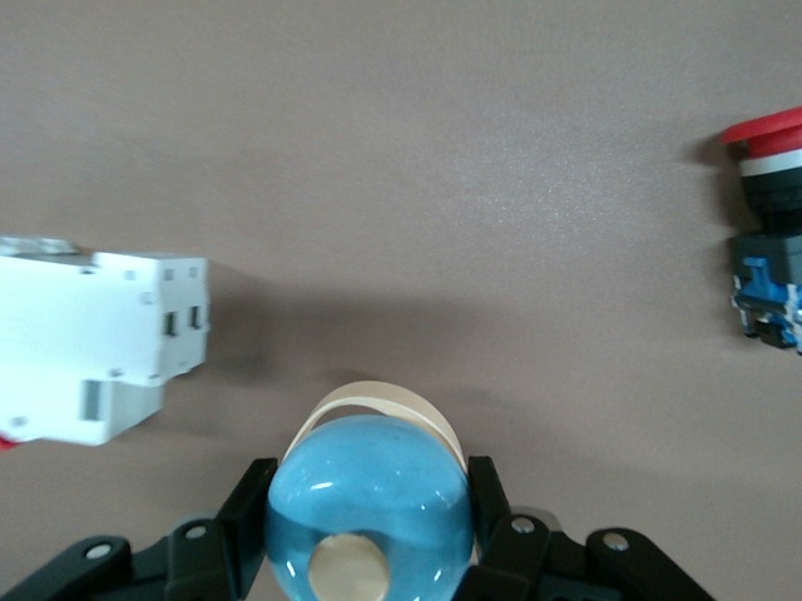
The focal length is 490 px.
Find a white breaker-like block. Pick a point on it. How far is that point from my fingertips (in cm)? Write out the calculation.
Where the fingertips would meet: pixel (371, 478), depth ≈ 16.4 cm
White breaker-like block: pixel (98, 328), depth ≈ 15.8 cm
Forward = object depth - fingertip depth = 15.8 - 16.4 = -0.6 cm
Right of the fingertips ≈ -8.9 cm
Down from the fingertips ≈ -5.1 cm
Straight-line distance = √(forward² + right² + down²) = √((-0.6)² + (-8.9)² + (-5.1)²) = 10.3 cm
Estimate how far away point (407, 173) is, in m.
0.180
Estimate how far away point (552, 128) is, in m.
0.175
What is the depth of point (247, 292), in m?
0.188
